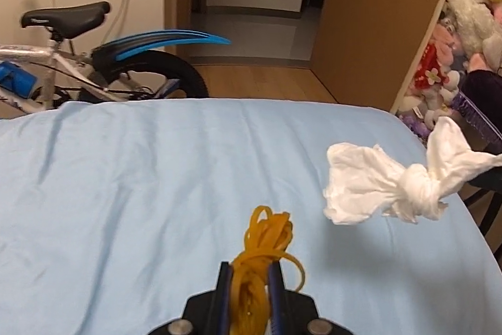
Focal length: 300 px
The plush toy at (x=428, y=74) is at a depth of 67.3 cm.
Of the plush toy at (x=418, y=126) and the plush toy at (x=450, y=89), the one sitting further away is the plush toy at (x=418, y=126).
